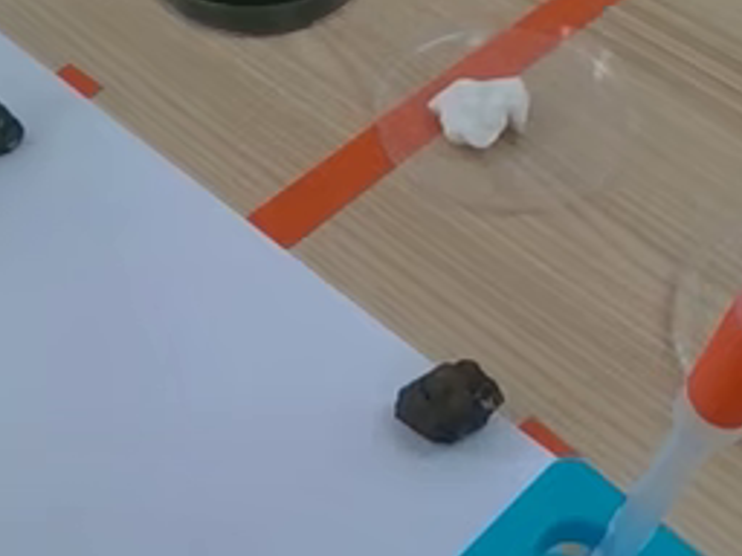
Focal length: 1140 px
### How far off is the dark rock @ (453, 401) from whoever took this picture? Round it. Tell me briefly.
Looks like 31 cm.

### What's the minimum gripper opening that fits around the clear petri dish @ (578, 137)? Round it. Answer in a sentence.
That'd be about 9 cm.

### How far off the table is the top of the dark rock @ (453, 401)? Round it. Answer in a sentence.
It reaches 2 cm.

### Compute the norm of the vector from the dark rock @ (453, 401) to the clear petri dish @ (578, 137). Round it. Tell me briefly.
Best guess: 13 cm.

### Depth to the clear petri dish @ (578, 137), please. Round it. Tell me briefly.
Approximately 39 cm.

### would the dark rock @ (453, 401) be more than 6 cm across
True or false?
False.

